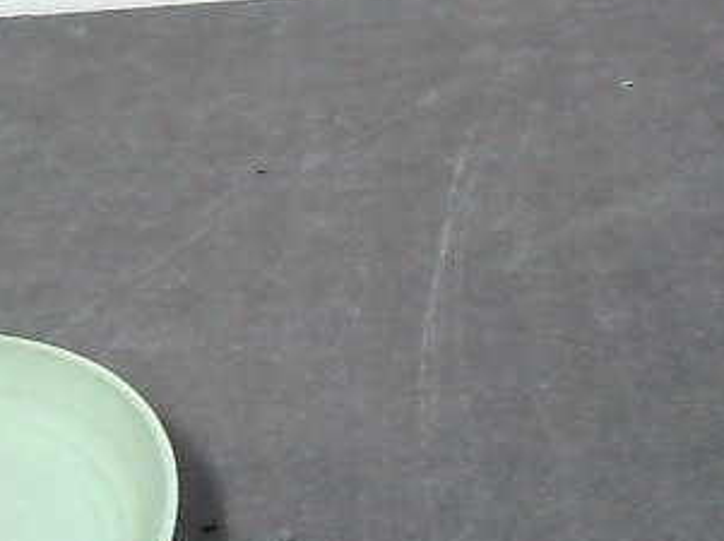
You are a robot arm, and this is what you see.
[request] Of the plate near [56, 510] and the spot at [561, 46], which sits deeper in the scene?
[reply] spot at [561, 46]
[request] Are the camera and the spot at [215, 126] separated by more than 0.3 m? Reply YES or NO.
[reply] YES
